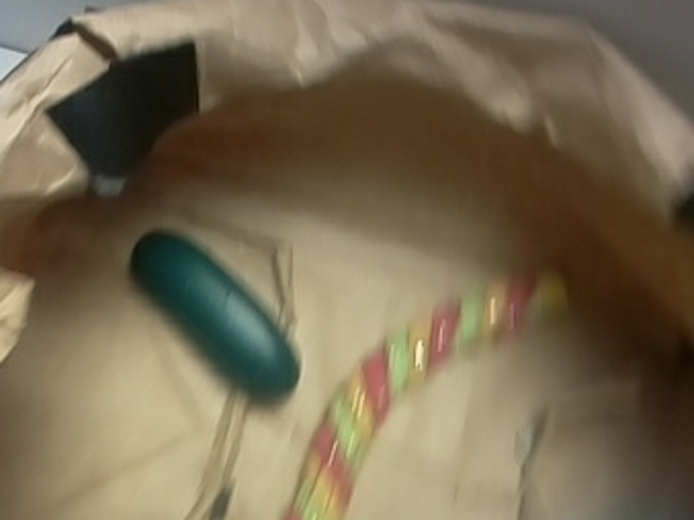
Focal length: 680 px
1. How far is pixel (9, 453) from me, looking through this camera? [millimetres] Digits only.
222
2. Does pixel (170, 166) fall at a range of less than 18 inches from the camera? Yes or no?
Yes
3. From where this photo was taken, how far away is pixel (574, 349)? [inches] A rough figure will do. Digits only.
11
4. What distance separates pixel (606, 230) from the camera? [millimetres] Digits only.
259
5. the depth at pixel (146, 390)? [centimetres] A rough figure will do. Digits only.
24
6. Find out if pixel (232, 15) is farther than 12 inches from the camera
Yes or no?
No
